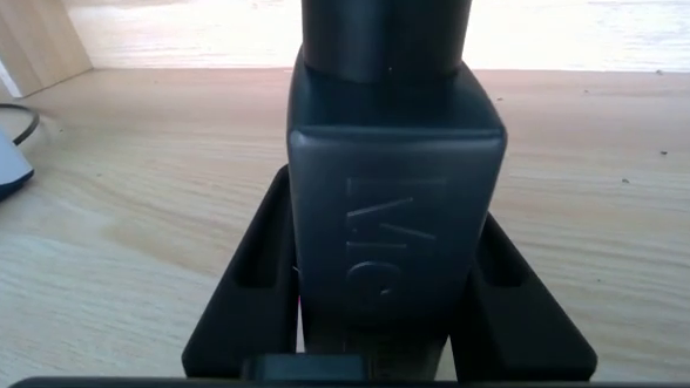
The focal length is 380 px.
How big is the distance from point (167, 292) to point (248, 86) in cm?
26.7

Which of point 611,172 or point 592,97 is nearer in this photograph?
point 611,172

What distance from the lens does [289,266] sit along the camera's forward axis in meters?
0.083

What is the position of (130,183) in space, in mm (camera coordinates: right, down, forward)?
(-146, -7, 259)

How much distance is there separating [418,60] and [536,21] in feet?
1.059

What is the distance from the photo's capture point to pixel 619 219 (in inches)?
7.39

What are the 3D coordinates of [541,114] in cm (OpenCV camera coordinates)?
(14.3, -5.8, 28.1)

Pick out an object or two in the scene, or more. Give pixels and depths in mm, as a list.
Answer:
- dark bottle (393, 205): 66 mm

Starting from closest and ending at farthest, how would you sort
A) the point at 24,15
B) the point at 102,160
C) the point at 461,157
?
the point at 461,157 → the point at 102,160 → the point at 24,15

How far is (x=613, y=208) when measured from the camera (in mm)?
194

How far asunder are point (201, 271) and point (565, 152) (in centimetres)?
22.1

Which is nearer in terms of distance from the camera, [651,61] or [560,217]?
[560,217]

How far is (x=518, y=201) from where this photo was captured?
205mm

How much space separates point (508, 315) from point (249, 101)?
1.079 feet

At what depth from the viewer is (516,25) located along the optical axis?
0.331 meters

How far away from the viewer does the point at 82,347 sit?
0.518 feet

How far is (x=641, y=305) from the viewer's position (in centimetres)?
14.9

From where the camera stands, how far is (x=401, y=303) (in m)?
0.081
